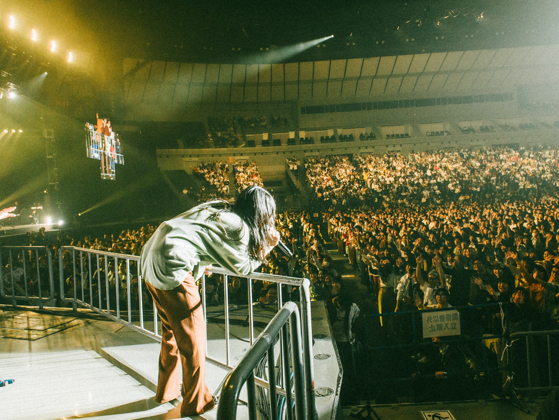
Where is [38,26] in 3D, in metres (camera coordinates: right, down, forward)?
(-8.46, -6.46, 12.65)

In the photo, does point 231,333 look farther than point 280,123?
No

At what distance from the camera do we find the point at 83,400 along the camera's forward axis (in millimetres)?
2298

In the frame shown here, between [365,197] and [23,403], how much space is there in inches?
684

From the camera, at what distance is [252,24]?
1744 centimetres

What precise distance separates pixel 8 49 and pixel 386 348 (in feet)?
45.8

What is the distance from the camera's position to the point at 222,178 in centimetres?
2457

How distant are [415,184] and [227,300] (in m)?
21.0

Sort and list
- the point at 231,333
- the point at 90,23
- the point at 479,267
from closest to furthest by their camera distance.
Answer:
the point at 231,333
the point at 479,267
the point at 90,23

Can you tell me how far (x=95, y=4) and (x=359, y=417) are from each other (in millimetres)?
16252

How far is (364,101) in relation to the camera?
3283 centimetres

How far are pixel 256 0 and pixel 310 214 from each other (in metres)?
9.73

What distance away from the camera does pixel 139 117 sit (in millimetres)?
30025

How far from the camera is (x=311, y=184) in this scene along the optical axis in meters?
23.8

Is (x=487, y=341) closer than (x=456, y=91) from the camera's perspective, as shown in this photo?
Yes

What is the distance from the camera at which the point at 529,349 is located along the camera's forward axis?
359 centimetres

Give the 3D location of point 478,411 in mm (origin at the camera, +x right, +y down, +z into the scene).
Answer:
(2058, 2078, 3566)

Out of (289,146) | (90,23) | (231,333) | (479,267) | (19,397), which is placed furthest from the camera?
(289,146)

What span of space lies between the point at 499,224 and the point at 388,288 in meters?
4.64

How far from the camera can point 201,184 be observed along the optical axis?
24791mm

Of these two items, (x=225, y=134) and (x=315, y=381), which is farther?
(x=225, y=134)

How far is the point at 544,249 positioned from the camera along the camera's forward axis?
6.94 m

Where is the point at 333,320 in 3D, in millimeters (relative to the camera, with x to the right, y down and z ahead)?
(687, 1395, 4434)
